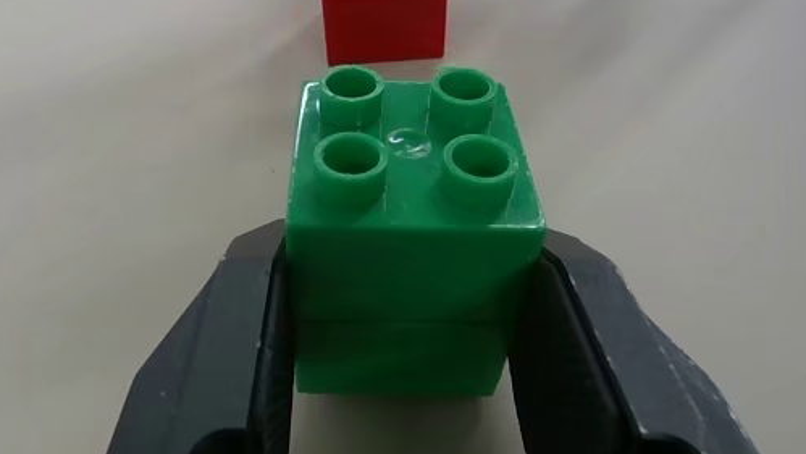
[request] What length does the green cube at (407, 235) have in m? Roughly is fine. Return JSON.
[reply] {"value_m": 0.05}
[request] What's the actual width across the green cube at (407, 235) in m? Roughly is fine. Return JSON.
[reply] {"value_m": 0.03}
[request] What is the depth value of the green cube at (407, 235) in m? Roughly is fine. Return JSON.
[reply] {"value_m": 0.08}
